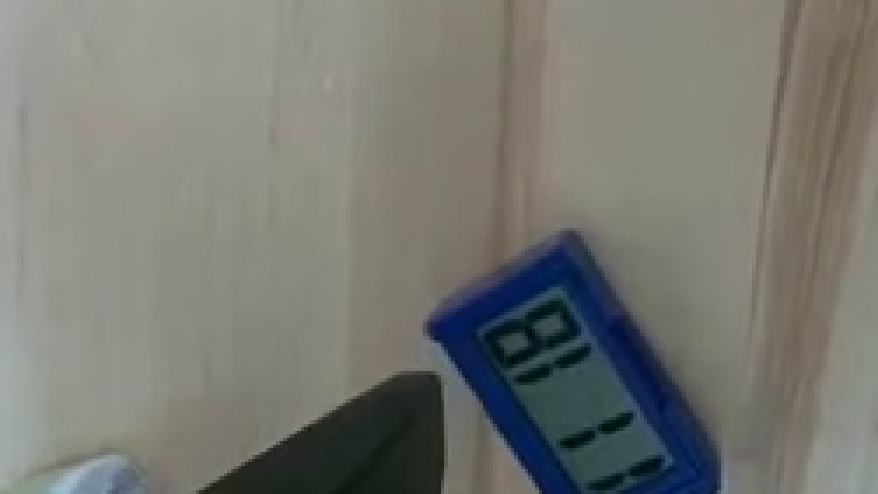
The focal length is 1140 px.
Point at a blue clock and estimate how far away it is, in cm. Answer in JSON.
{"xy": [568, 397], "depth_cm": 23.4}
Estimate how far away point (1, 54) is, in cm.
24.4
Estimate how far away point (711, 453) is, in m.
0.242
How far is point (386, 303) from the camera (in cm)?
24.7
